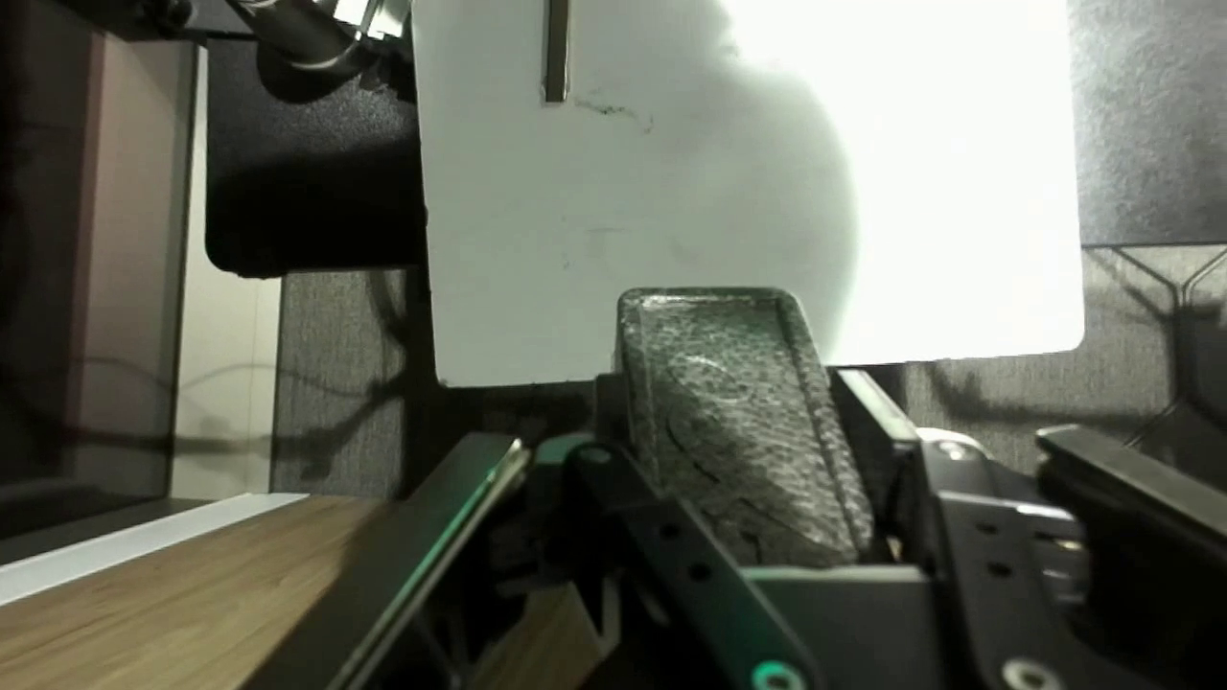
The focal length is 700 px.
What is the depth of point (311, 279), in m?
1.434
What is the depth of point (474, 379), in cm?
35.3
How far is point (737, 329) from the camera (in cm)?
17.2
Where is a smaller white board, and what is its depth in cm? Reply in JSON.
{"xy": [633, 210], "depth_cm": 34.2}
